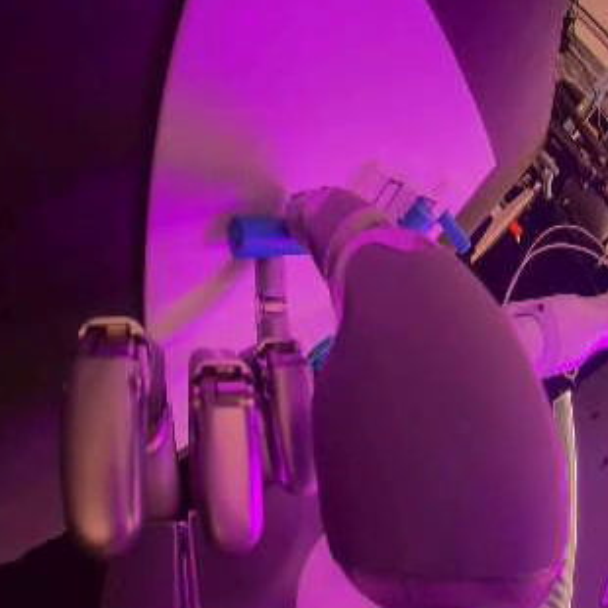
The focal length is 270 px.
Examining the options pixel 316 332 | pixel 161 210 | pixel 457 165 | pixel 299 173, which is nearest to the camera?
pixel 161 210

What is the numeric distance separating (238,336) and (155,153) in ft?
0.43

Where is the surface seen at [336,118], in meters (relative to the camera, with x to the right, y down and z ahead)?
(0.013, -0.066, 0.105)

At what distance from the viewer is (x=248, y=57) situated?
6.7cm

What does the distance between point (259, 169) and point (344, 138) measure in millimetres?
44

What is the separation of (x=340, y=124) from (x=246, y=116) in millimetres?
47

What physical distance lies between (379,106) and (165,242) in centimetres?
10.9

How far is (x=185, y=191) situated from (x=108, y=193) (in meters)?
0.03

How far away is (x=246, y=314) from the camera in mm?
176

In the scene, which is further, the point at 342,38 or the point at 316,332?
the point at 316,332

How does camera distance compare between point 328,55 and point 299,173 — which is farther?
point 299,173

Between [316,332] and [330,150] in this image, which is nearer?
[330,150]

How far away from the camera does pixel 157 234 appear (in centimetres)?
9.2

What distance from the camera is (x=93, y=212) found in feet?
0.22

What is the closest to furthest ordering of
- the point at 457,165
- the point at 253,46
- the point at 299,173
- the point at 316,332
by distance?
the point at 253,46 < the point at 299,173 < the point at 457,165 < the point at 316,332

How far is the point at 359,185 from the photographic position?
15.0cm

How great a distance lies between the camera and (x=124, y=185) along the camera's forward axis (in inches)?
2.78

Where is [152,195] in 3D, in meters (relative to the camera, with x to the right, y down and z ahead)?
(-0.052, -0.030, 0.080)

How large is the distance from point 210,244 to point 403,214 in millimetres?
125

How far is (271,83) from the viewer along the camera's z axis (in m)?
0.08

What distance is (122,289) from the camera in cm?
9.6

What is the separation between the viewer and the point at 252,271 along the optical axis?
0.15 meters

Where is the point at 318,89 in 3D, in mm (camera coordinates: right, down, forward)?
(5, -66, 89)
